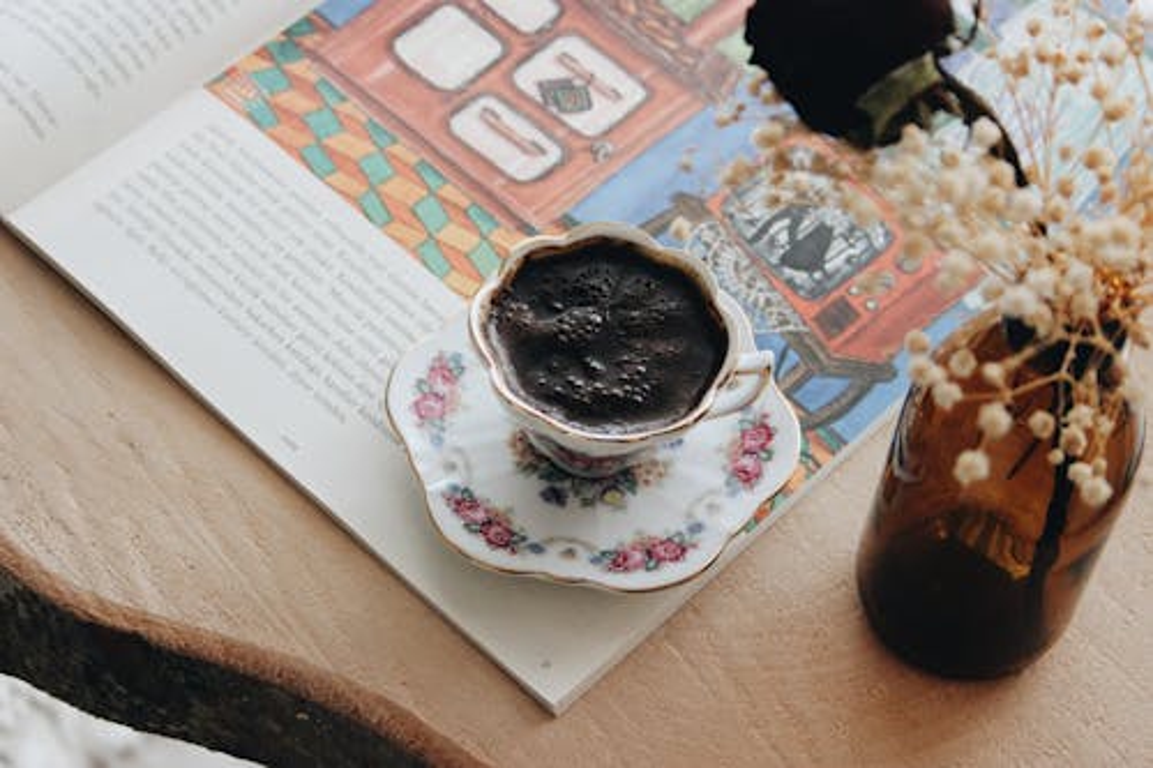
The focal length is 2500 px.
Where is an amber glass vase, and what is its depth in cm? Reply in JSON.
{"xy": [983, 531], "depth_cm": 66.7}
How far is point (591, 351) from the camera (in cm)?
68.1
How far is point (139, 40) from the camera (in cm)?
80.3
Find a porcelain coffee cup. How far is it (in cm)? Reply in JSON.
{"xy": [616, 441], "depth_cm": 67.1}
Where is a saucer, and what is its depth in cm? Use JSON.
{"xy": [582, 510], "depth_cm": 70.5}
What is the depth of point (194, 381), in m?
0.737
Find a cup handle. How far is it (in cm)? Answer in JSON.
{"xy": [745, 384], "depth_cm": 70.5}
